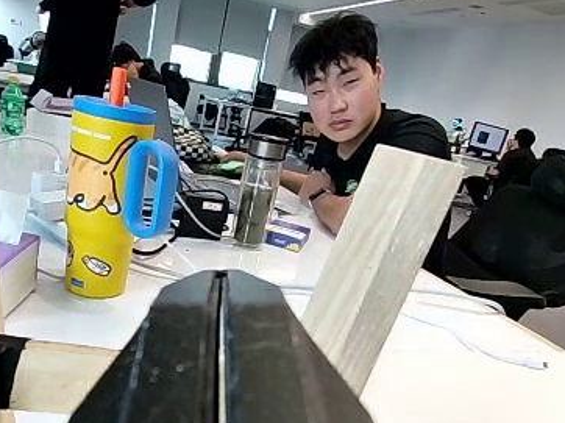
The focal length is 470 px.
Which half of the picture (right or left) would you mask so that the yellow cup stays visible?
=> right
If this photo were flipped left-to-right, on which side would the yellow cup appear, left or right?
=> right
